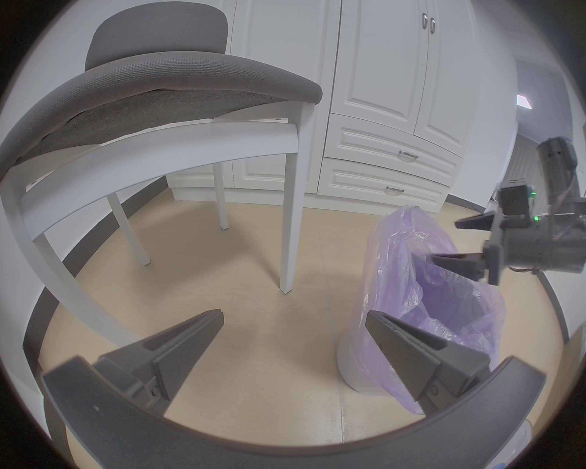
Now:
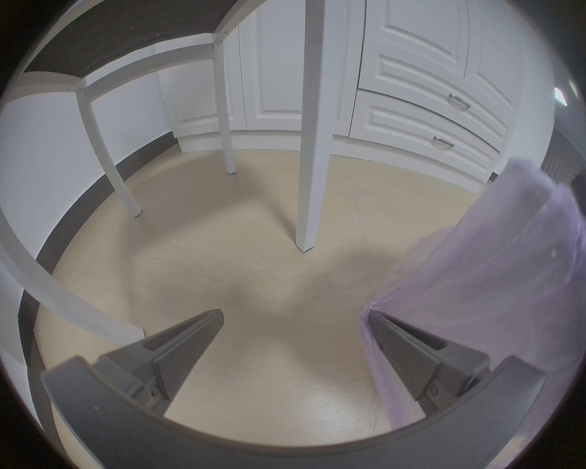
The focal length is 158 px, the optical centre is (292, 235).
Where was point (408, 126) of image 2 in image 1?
[364, 182]
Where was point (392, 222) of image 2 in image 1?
[348, 265]
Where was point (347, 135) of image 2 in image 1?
[315, 192]
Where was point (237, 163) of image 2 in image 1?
[228, 218]
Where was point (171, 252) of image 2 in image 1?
[188, 298]
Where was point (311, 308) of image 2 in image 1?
[292, 330]
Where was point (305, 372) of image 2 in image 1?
[293, 369]
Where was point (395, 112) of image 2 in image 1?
[353, 172]
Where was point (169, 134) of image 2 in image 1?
[162, 180]
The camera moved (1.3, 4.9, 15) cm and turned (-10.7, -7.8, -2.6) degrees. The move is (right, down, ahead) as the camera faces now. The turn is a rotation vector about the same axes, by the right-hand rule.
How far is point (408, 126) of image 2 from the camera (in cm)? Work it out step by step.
Same point in image 1: (364, 182)
Lens distortion: too large to triangulate
Depth ~ 43.0 cm
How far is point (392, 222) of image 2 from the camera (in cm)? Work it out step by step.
Same point in image 1: (348, 265)
Lens distortion: too large to triangulate
Depth ~ 34.6 cm
